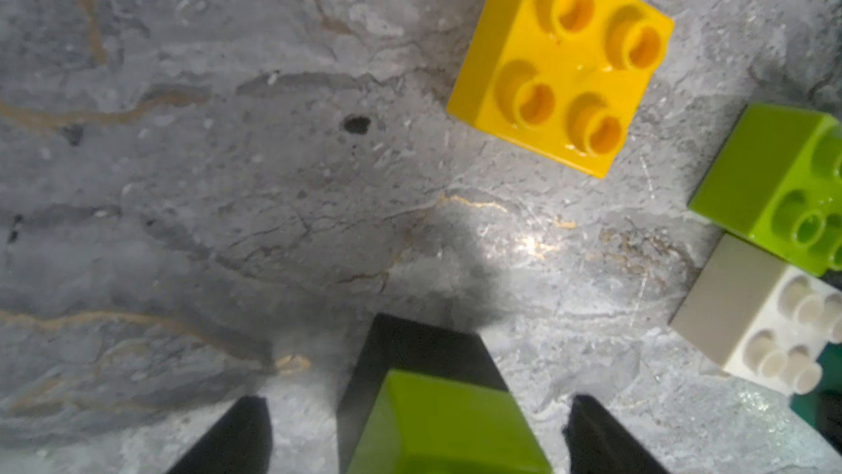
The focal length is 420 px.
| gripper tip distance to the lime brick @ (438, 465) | 3.1 centimetres. |
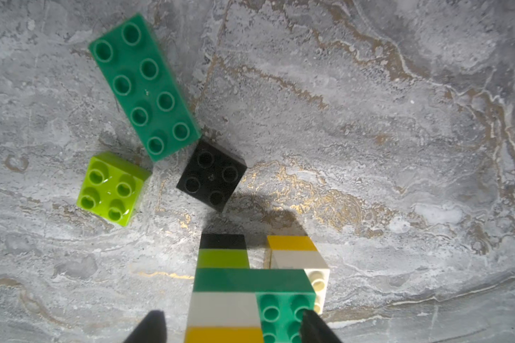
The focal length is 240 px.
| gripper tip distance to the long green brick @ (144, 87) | 11.6 centimetres. |
